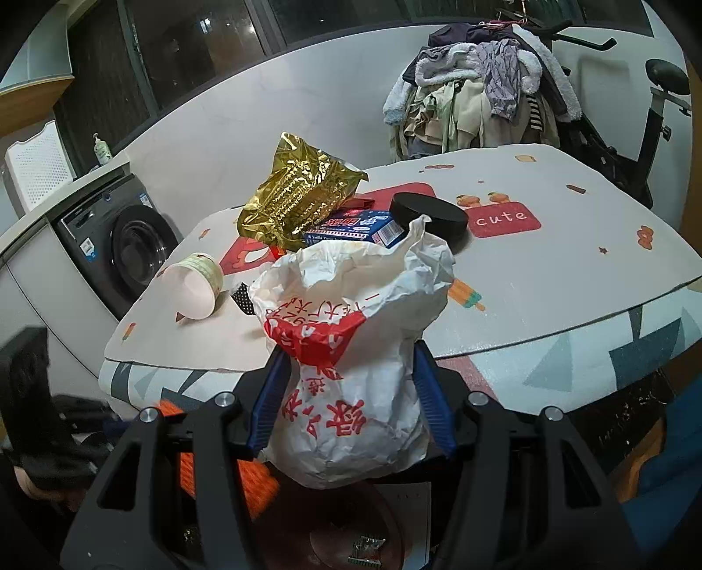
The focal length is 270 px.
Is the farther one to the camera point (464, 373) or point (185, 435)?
point (464, 373)

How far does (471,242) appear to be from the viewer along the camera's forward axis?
0.28 meters

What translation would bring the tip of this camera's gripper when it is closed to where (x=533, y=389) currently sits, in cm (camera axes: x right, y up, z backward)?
(12.8, -4.0, -1.9)

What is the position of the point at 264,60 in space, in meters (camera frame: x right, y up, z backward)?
(-0.403, 1.031, -0.898)

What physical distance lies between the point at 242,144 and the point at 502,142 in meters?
1.09

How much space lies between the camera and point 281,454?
0.297 feet

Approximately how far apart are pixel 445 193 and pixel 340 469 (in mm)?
404

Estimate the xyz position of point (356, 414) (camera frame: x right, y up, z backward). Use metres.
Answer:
(0.002, -0.048, -0.089)

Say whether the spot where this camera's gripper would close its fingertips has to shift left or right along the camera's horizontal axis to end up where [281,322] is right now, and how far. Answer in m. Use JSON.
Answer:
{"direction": "left", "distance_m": 0.028}

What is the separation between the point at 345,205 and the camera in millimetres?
344

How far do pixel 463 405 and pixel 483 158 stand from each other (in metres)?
0.55

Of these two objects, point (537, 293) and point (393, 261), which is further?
point (537, 293)

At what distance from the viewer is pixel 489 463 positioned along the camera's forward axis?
48 mm

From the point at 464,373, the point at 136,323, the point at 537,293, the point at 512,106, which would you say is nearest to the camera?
the point at 464,373

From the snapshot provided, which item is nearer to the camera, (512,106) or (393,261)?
(393,261)

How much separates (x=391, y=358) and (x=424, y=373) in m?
0.01

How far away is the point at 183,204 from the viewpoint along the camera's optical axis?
3.894 feet

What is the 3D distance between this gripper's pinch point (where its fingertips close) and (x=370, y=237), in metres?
0.16

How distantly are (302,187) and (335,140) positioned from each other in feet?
3.41

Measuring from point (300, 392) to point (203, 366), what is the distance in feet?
0.75

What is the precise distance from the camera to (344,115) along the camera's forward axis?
42.63 inches

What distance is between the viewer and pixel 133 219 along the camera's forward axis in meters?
0.92

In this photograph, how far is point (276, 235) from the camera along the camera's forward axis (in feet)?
1.01

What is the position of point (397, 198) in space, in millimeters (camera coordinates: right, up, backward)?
(52, 93, -292)

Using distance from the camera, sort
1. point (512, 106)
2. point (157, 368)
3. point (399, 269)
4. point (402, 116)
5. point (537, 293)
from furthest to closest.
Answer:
point (402, 116) > point (512, 106) > point (157, 368) > point (537, 293) > point (399, 269)

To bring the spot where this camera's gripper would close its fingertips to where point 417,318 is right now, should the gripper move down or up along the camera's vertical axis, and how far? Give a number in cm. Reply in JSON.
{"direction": "up", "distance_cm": 2.1}

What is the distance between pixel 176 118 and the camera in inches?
36.26
